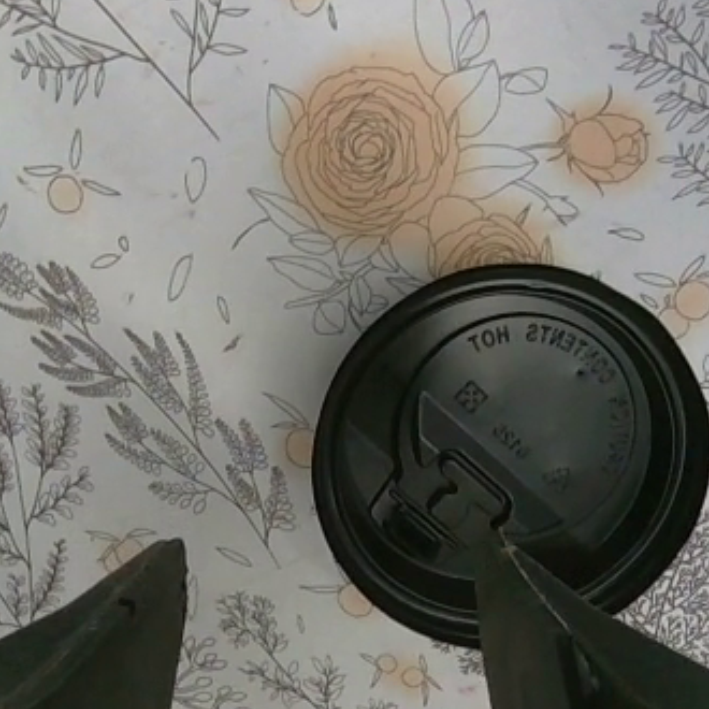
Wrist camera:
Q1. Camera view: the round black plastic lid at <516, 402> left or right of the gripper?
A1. right

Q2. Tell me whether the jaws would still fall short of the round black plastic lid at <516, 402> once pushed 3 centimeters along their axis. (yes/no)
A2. yes

